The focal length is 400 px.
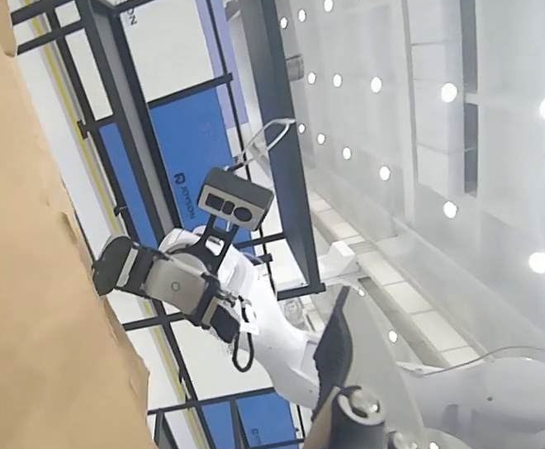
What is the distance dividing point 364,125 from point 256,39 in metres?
5.470

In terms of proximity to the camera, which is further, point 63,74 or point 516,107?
point 516,107

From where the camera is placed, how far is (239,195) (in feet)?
1.247

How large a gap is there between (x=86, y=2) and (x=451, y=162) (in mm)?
5395

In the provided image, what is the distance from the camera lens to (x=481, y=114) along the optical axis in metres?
5.210

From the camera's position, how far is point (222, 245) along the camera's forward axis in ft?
1.422

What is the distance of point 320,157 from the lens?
22.009 feet

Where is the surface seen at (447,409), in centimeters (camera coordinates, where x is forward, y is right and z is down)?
(58.7, 23.5, 25.0)

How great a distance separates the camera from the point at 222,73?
9.531 ft

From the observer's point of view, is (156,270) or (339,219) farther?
(339,219)

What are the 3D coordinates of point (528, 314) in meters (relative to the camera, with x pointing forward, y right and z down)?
(5.275, 2.859, 1.038)

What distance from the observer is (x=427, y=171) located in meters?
5.807

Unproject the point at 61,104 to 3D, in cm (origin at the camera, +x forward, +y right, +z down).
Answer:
(270.5, -150.0, -91.0)

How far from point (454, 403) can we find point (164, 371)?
3.141 meters

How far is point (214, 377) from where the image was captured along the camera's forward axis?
3.647 m

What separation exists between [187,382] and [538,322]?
4.017 metres

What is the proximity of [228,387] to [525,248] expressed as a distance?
3591mm

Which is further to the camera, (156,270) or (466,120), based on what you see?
(466,120)

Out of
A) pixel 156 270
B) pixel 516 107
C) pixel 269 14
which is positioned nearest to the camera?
pixel 156 270

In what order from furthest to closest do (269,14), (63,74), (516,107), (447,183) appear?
(447,183), (516,107), (63,74), (269,14)

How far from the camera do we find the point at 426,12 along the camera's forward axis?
511.3 centimetres

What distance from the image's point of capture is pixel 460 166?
218.35 inches

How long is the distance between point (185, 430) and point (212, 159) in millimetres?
2416
